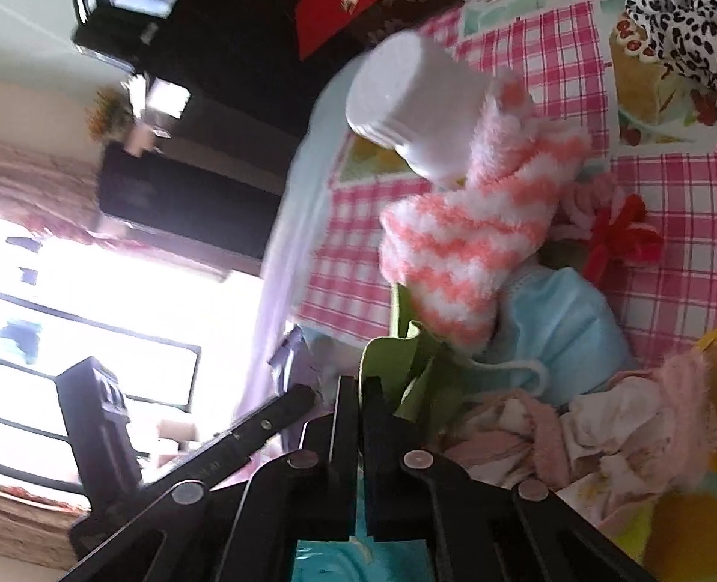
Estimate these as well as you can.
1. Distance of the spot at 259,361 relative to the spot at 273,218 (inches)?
About 15.7 in
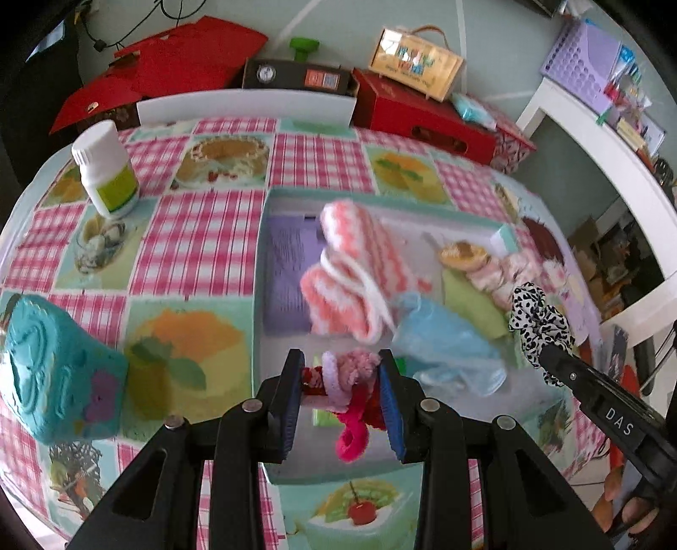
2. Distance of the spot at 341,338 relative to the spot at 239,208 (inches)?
About 6.3 in
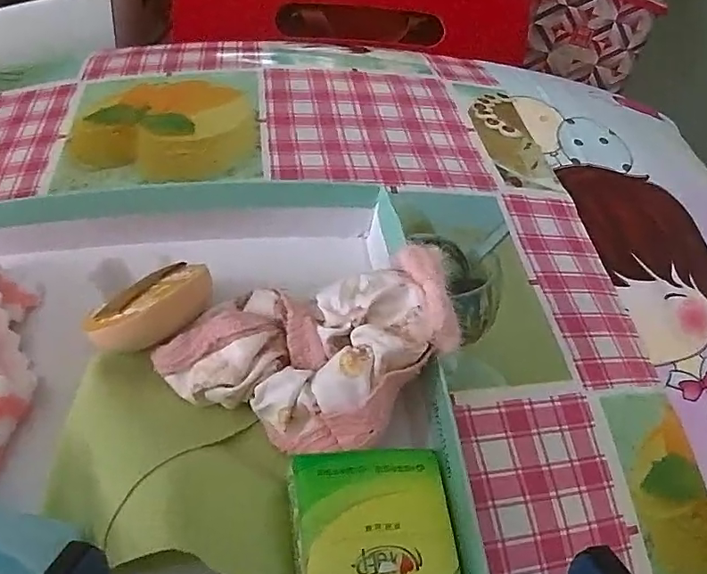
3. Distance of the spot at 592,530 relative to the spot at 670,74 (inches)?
About 36.0 in
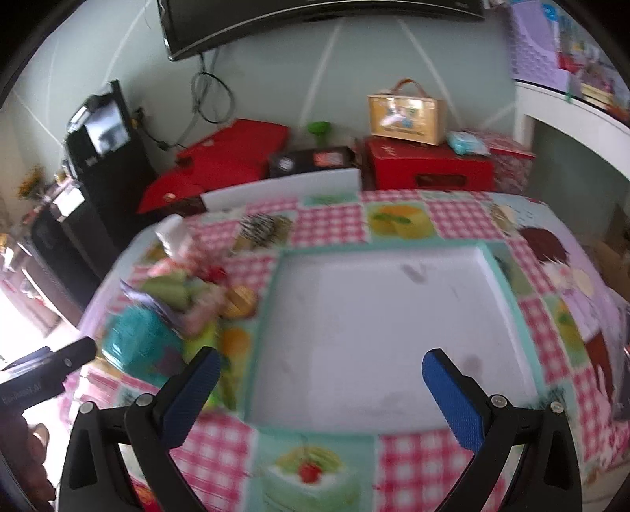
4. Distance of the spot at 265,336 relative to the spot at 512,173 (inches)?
About 30.2 in
